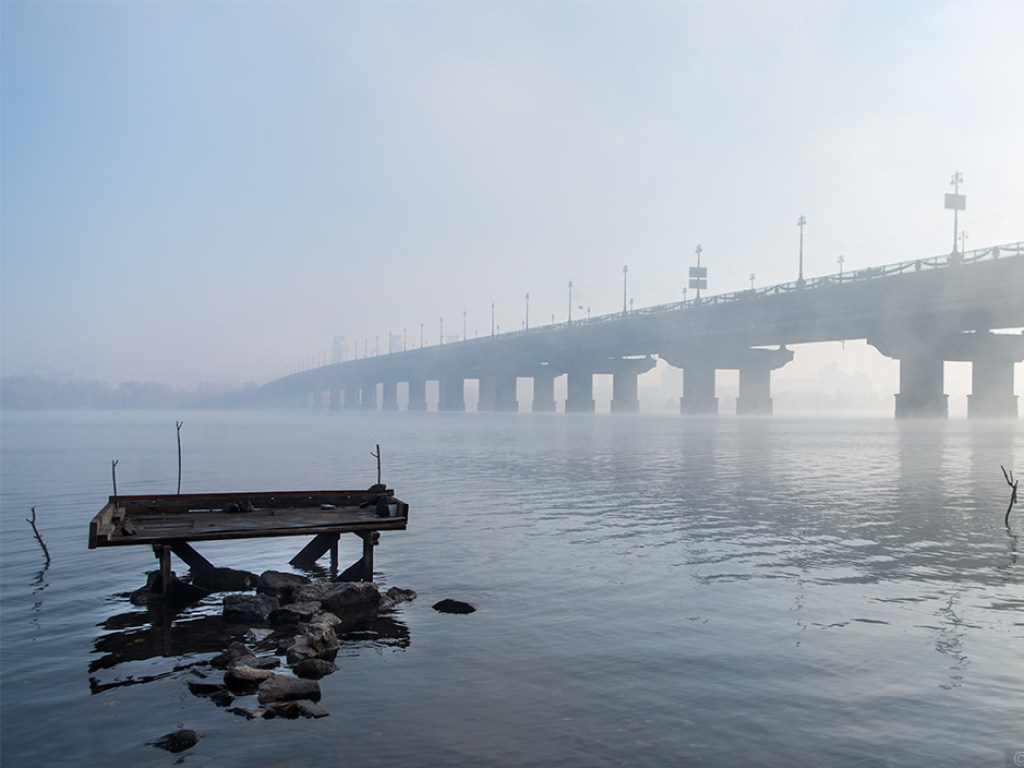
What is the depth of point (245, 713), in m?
9.219
